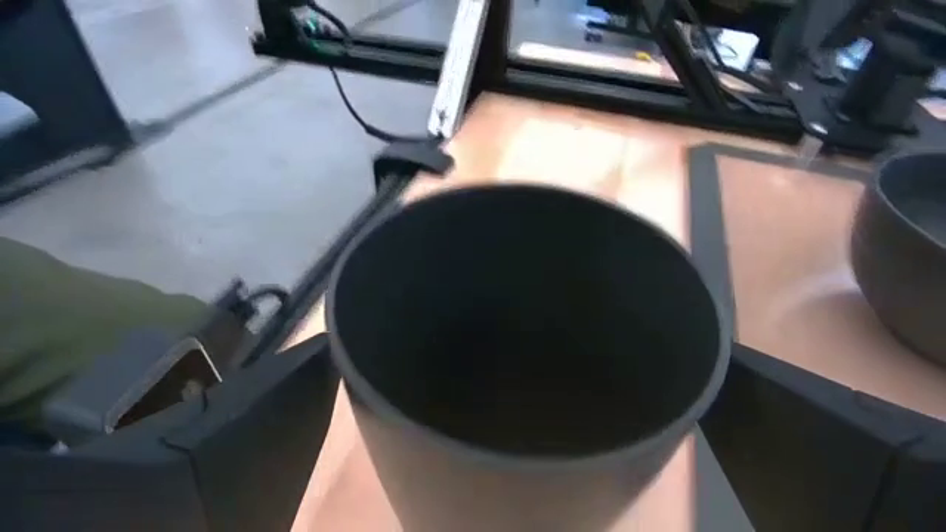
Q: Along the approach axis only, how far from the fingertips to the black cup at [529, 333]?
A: 3.2 cm
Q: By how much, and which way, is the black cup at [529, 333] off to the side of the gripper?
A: 0.7 cm to the right
